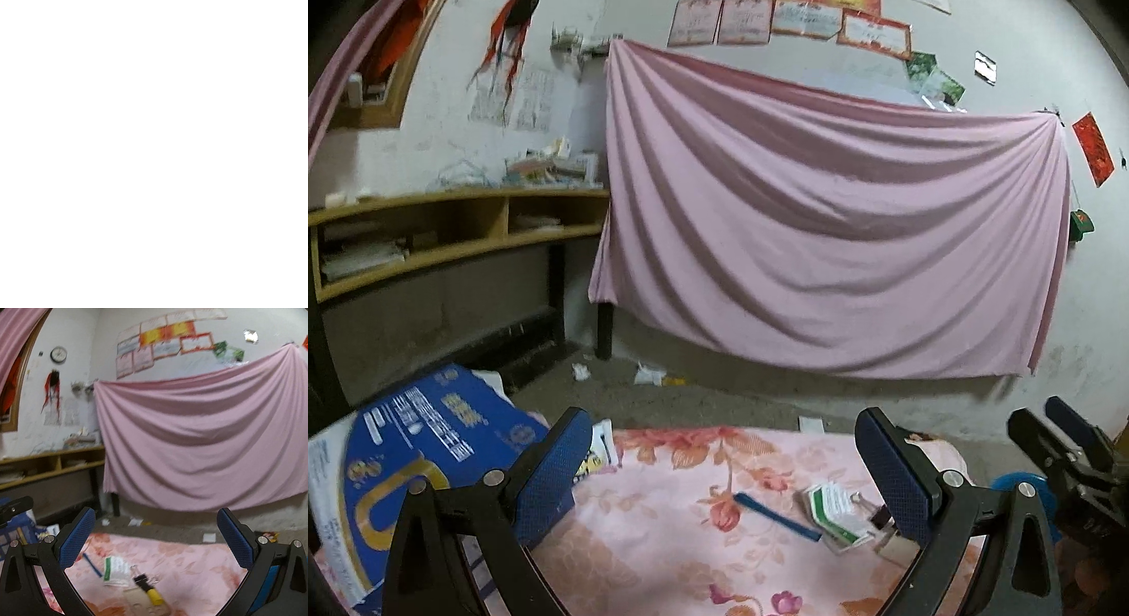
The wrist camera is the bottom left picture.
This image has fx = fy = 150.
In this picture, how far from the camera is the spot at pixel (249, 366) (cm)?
68.2 centimetres
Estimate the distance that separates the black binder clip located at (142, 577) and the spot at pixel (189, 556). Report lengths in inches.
3.8 inches
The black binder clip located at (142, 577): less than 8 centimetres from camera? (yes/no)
no
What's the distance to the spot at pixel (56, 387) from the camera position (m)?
1.009 metres
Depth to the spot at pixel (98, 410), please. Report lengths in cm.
117.8 centimetres
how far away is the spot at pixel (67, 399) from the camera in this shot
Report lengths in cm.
115.5 centimetres
